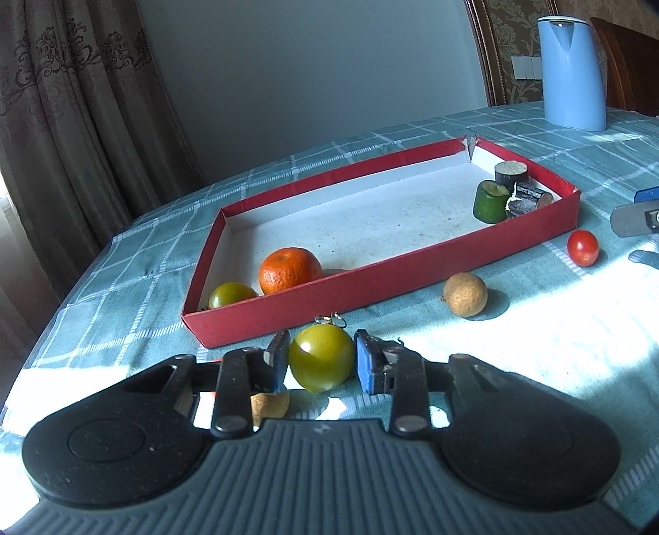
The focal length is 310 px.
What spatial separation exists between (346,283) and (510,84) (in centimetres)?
112.7

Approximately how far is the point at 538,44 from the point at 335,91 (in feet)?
2.759

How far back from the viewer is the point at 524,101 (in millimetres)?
844

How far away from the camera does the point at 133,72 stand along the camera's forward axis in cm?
86.4

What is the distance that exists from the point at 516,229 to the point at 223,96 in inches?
49.19

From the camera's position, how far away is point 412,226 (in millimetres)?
263

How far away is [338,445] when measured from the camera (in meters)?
0.054

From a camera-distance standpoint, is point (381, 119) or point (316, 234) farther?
point (381, 119)

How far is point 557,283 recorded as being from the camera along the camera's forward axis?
160 mm

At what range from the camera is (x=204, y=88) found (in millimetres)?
1067

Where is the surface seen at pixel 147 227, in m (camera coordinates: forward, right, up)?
(0.504, -0.327, 0.064)

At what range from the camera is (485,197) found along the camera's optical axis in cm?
22.3

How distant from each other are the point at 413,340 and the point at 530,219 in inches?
4.66

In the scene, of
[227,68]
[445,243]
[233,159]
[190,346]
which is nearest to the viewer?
[445,243]

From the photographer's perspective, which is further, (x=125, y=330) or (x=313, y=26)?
(x=313, y=26)

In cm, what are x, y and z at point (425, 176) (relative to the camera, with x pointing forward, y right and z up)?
(33.7, 12.1, 10.0)

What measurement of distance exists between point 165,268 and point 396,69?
3.597 feet

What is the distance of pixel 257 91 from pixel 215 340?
1.165m

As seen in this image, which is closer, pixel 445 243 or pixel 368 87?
pixel 445 243

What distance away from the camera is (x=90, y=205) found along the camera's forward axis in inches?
26.64

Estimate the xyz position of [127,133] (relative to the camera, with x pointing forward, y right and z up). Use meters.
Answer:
(0.815, -0.662, 0.436)

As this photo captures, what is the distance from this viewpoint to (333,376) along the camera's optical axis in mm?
134

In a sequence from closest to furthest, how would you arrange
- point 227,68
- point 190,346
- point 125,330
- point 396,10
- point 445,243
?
1. point 445,243
2. point 190,346
3. point 125,330
4. point 396,10
5. point 227,68
